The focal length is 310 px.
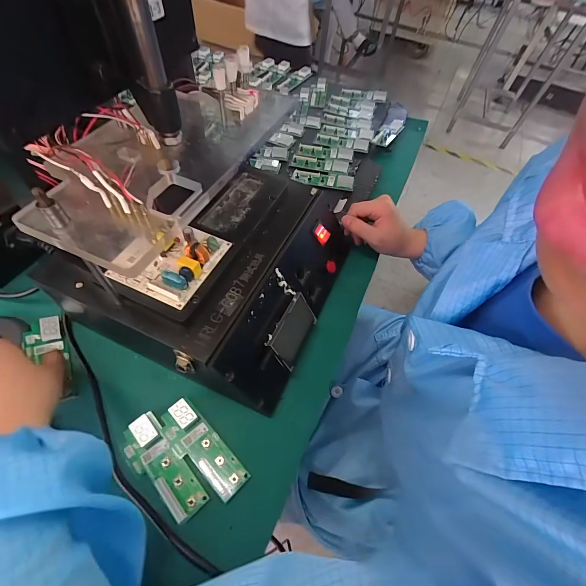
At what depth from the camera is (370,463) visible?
463 mm

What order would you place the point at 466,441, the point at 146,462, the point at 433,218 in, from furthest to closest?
the point at 433,218 → the point at 146,462 → the point at 466,441

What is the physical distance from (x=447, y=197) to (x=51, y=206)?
2.01 meters

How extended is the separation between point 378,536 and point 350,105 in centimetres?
75.7

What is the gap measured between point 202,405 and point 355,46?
283.5 cm

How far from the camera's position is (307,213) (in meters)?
0.38

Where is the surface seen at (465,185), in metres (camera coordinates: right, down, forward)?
(0.988, -0.614, 1.770)

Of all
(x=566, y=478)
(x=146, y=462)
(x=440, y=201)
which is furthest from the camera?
(x=440, y=201)

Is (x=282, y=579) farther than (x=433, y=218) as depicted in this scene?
No

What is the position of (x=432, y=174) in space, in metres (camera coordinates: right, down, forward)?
(0.828, -0.704, 1.835)

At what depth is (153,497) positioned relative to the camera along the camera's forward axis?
0.27 meters

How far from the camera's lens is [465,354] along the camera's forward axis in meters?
0.19

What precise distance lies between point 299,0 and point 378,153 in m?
1.39

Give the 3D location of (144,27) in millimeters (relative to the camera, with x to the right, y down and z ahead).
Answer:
(-94, -168, 196)

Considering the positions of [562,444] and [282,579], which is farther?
[282,579]

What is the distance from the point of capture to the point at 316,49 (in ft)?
7.02

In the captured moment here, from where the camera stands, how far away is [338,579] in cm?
15.9

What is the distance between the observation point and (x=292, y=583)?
0.555 ft

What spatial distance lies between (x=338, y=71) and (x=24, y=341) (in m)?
2.82

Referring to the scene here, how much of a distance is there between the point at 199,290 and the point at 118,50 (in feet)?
0.60

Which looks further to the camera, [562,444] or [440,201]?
[440,201]

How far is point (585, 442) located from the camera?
11.9 centimetres

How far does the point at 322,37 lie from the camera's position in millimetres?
2101
